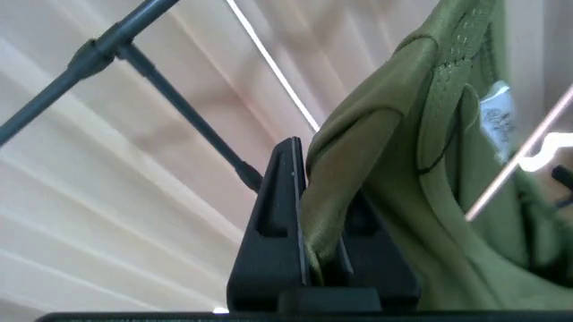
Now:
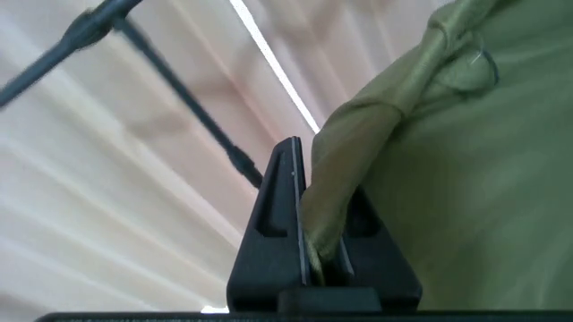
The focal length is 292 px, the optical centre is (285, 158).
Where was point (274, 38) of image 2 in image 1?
[275, 45]
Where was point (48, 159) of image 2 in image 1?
[56, 175]
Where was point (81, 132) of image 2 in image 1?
[86, 148]
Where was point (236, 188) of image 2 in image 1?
[243, 193]
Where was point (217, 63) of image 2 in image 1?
[218, 72]
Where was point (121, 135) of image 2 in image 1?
[126, 148]
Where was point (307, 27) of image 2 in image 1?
[309, 33]
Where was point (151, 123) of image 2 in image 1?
[156, 136]
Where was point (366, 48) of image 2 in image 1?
[369, 51]
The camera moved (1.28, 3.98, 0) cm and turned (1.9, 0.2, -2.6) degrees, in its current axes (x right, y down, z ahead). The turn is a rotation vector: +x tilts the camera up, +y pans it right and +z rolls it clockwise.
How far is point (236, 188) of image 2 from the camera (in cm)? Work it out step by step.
Same point in image 1: (243, 193)
Lens distortion: small
Without the rotation = (243, 193) rotated by (-1.9, -0.2, 2.6) degrees = (240, 201)
Parallax in y = 201 - 188 = 13 px
Pixels from centre = 201 - 158 = 43 px
Depth = (focal length · move down - pixels from centre · move ahead) / parallax = (292 · 3.98 - 43 · 0) / 13 = (1162.16 - 0) / 13 = 1162.16 / 13 = 89.4 cm
